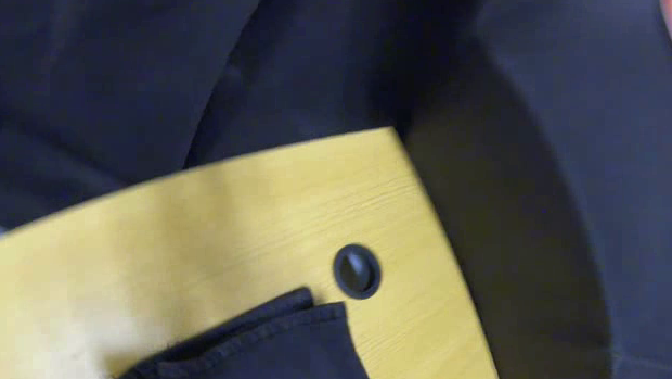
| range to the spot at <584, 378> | 0.31 m. |
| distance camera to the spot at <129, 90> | 0.50 m. |
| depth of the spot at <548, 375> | 0.37 m. |
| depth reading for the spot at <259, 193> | 0.39 m. |
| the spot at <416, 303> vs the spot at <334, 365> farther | The spot at <416, 303>. |
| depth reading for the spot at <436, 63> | 0.42 m. |
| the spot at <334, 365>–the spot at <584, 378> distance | 0.35 m. |
